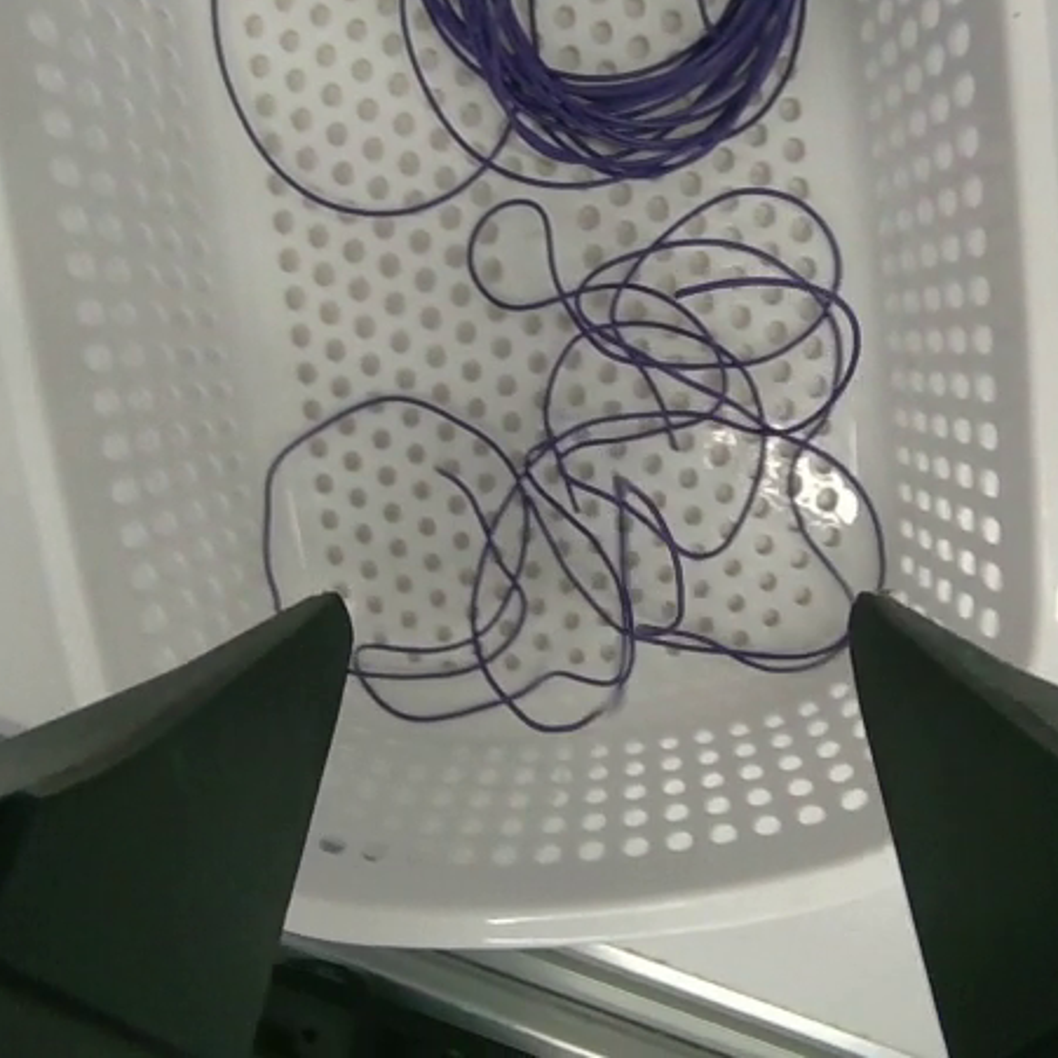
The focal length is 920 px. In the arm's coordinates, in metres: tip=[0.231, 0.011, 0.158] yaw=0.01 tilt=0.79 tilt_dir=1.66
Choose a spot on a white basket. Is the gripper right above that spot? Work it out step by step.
White basket: at (191, 313)
Spot straight below the gripper: (636, 518)
Error right in the picture: about -0.133 m
Error up in the picture: about 0.063 m
Picture right, in the arm's axes = (cos(yaw), sin(yaw)) = (cos(0.01), sin(0.01)) = (1.000, 0.010)
Picture up, in the arm's axes = (-sin(yaw), cos(yaw)) = (-0.010, 1.000)
Move = error right * picture right + error up * picture up = -0.133 * (1.000, 0.010) + 0.063 * (-0.010, 1.000) = (-0.134, 0.062) m
New position = tip + move = (0.231, 0.011) + (-0.134, 0.062) = (0.097, 0.073) m
Distance to move = sqrt((-0.134)^2 + 0.062^2) = 0.148 m
Lined up (within 0.02 m)? 0.148 >= 0.02, so no
